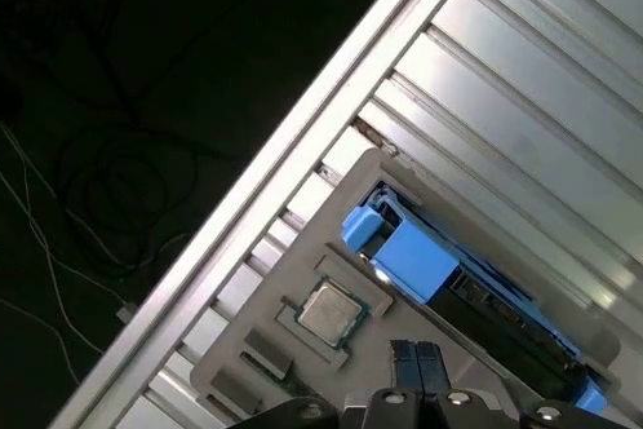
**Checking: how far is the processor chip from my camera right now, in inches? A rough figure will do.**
around 13 inches

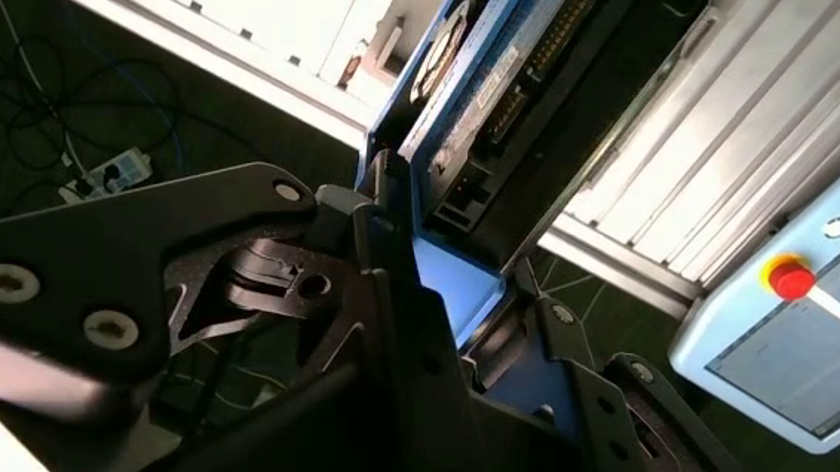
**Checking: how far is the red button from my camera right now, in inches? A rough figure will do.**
around 18 inches

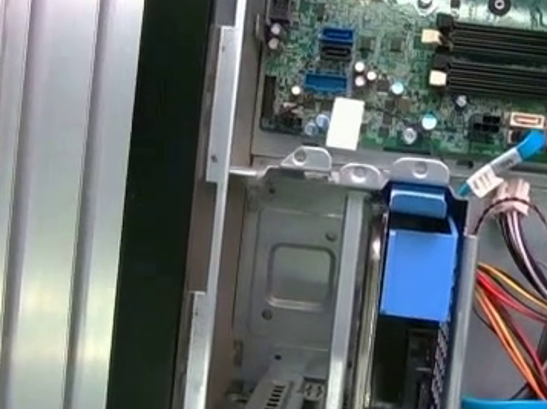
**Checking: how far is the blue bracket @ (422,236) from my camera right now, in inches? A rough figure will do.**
around 7 inches

